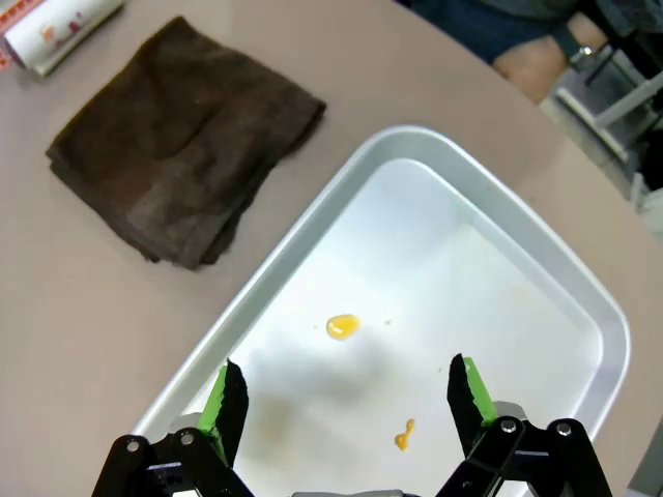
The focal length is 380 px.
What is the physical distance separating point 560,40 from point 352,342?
408 mm

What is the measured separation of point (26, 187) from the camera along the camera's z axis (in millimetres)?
233

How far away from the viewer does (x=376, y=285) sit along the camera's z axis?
0.840 feet

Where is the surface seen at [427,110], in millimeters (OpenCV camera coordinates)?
(79, -121, 290)

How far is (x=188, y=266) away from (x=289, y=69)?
175mm

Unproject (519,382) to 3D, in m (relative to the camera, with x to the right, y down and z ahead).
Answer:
(0.146, 0.098, 0.258)

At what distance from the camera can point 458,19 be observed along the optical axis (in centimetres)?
39.4

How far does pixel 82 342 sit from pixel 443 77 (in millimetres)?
362

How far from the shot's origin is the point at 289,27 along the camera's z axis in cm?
28.8

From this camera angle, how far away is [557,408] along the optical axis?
0.848ft

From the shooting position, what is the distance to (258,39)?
28.1 centimetres

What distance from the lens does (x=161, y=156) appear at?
0.24 m

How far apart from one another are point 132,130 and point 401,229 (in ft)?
0.69

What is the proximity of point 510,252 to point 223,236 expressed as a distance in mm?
215

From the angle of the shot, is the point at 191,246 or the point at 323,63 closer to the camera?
the point at 191,246

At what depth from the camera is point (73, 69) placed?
25.5cm

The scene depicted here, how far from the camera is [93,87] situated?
255mm

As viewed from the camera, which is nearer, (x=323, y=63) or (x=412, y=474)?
(x=412, y=474)

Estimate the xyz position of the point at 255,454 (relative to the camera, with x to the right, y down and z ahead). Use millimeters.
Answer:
(-51, 131, 224)

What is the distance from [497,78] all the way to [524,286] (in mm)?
198

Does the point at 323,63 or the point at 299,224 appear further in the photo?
the point at 323,63
